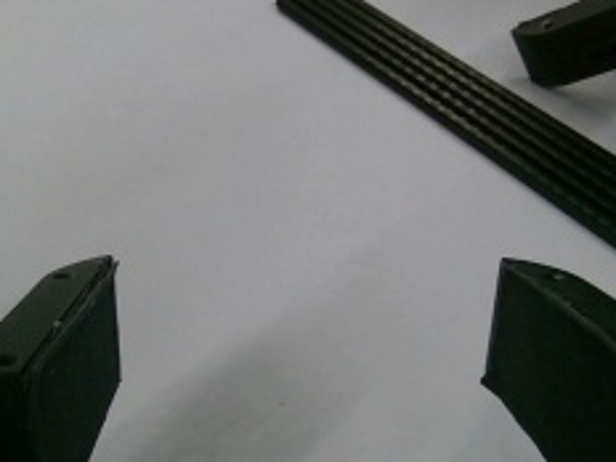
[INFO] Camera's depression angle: 56°
